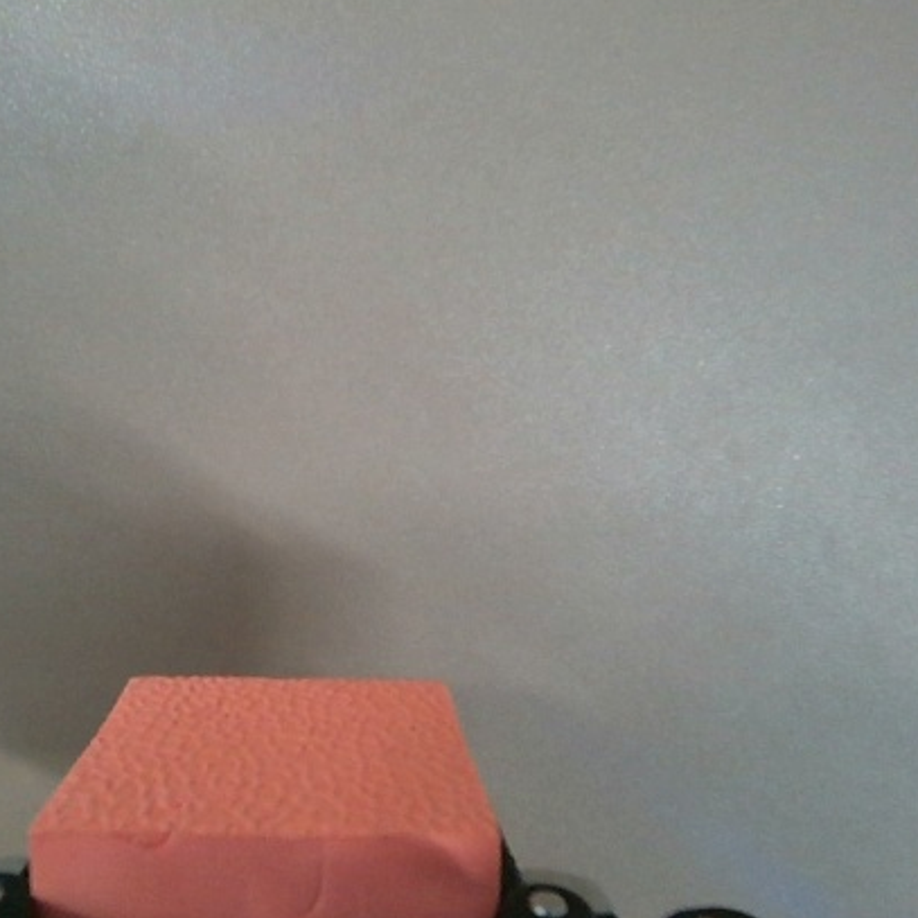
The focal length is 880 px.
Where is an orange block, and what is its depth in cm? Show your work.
Location: (267, 853)
Edge pixels: (32, 862), (499, 862)
Size in pixels = 499 - 32 = 467 px
Physical size ≈ 5.7 cm
Depth = focal length · physical size / size in pixels = 880 · 5.7 / 467 = 10.7 cm
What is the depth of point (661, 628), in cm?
22.0
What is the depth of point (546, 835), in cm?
23.4
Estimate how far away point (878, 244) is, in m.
0.20
